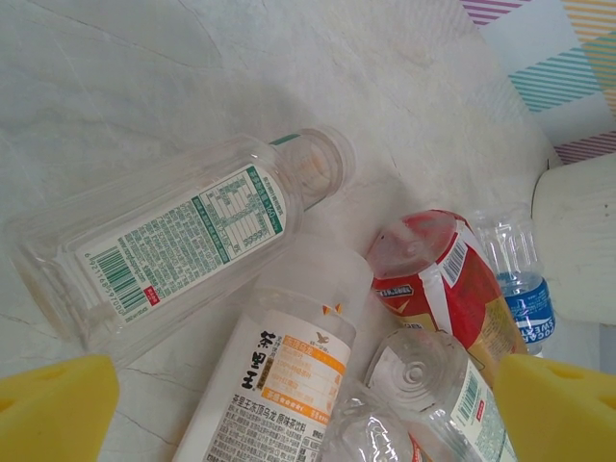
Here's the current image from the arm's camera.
<question>If objects in the photo were listed from top to bottom, which of the orange-labelled bottle @ (x=284, y=371) or the red-labelled bottle @ (x=438, y=279) would come earlier?</question>
<answer>the red-labelled bottle</answer>
<question>Suppose the orange-labelled bottle @ (x=284, y=371) is rotated so it points at the red-labelled bottle @ (x=438, y=279). Does it then point right or left in the camera's view?</question>
<answer>right</answer>
<question>If the wrist camera were aimed at the orange-labelled bottle @ (x=284, y=371), which way should it pan to aim at the green-printed label @ (x=183, y=250), right or left?</question>
<answer>left</answer>
<question>If the arm swaps the places of the green-printed label @ (x=183, y=250) and the red-labelled bottle @ (x=438, y=279), which way does the red-labelled bottle @ (x=438, y=279) travel in the image, left or right?</question>
<answer>left</answer>
<question>Compared with the red-labelled bottle @ (x=438, y=279), does the green-printed label @ (x=183, y=250) need the focus ring turned more toward minimum focus?</question>
<answer>yes</answer>
<question>Under the convention that brightness falls off with distance from the lens in a depth image, which object shows up more dimly, the red-labelled bottle @ (x=438, y=279) or the green-printed label @ (x=183, y=250)?</question>
<answer>the red-labelled bottle</answer>
